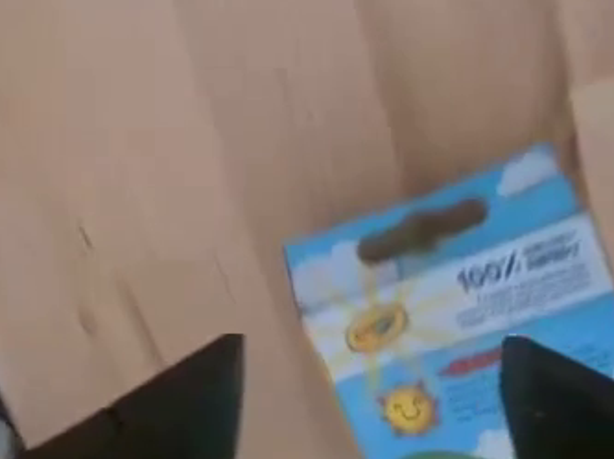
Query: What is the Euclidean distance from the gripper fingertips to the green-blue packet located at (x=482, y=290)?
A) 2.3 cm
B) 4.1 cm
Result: B
